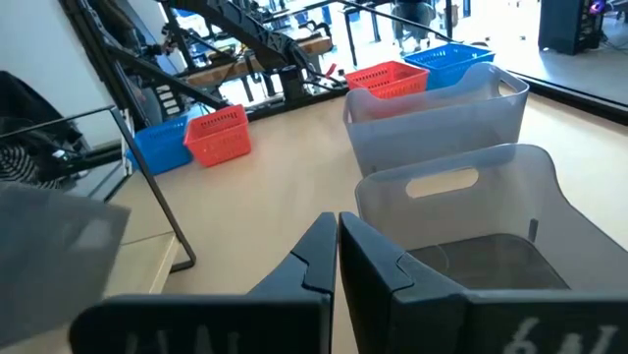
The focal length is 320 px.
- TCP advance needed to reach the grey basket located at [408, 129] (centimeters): 25.9
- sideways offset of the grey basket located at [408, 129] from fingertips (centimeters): 9.5 to the right
